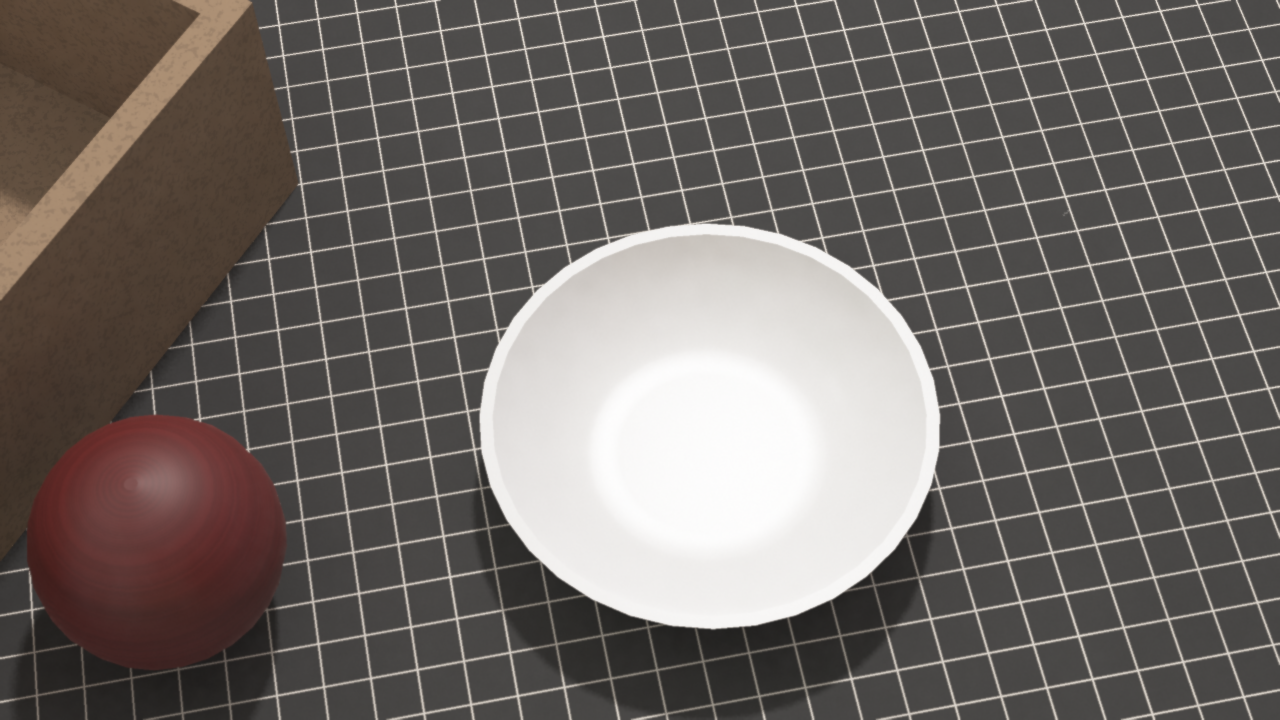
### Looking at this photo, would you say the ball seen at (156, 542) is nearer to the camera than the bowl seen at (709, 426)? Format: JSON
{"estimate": true}

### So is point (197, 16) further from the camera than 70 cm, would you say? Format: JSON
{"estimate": false}

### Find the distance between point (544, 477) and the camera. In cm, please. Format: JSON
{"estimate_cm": 51.9}

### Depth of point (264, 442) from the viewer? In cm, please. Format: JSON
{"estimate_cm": 53.6}

